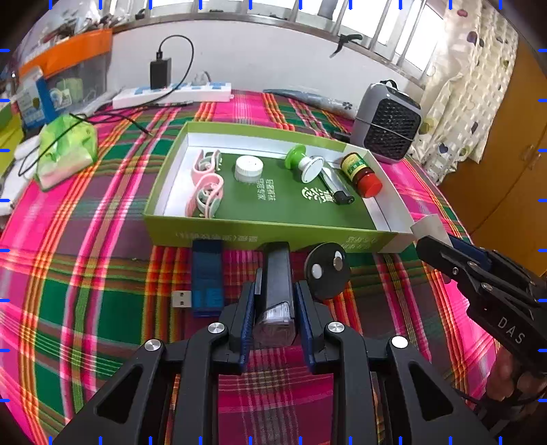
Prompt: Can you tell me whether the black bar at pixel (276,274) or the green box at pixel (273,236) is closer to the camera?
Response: black bar

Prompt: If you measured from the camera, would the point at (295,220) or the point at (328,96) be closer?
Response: point at (295,220)

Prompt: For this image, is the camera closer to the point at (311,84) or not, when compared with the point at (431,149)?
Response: Yes

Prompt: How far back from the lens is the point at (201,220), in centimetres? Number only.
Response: 12.8

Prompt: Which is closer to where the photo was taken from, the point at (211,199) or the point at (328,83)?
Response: point at (211,199)

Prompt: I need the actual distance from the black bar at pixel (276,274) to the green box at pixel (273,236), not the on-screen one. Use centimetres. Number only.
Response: 4.0

